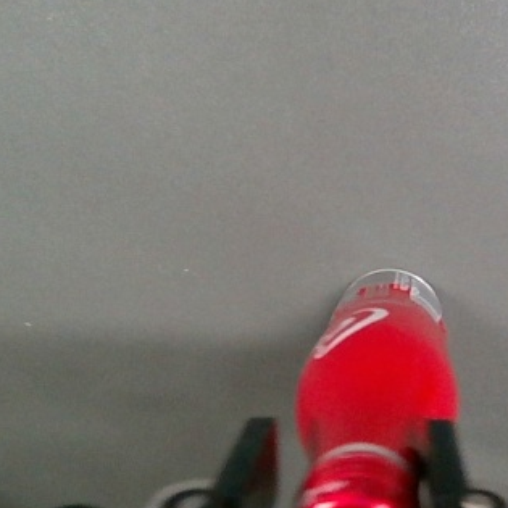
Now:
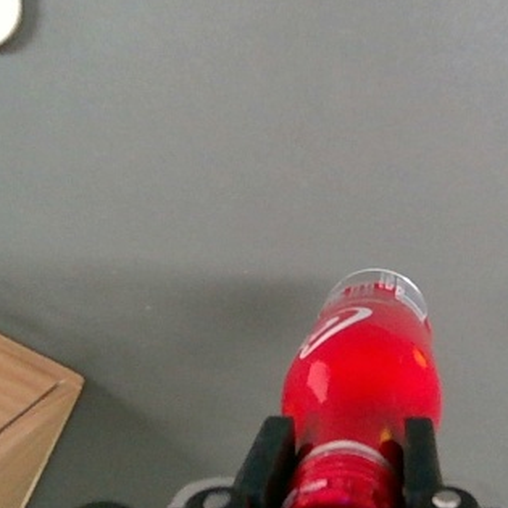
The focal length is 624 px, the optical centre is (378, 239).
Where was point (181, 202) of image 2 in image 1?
[87, 153]
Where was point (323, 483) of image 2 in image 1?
moved
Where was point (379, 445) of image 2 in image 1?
moved
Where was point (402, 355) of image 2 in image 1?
moved
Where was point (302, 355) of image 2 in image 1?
moved
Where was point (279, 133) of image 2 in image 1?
[250, 43]
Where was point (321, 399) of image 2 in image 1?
moved
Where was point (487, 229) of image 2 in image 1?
out of view
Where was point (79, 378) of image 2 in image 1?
out of view
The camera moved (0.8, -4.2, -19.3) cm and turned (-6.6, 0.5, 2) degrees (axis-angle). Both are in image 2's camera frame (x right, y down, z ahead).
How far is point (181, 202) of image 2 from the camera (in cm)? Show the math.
Same point in image 1: (87, 153)
Lens distortion: small
With the camera's turn undone = (87, 153) rotated by (6.6, -0.5, -2) degrees = (70, 88)
Disparity in y = 88 − 202 = -114 px
Pixels from centre = 88 − 239 = -151 px
Depth = (focal length × move down − pixels from centre × move ahead) / disparity = (624 × (-4.2) − (-151) × (-19.3)) / (-114) = (-2620.8 − 2914.3) / (-114) = -5535.1 / (-114) = 48.6 cm
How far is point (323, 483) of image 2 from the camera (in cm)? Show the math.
Same point in image 1: it moved, so can't triangulate
Depth ≈ 13.0 cm
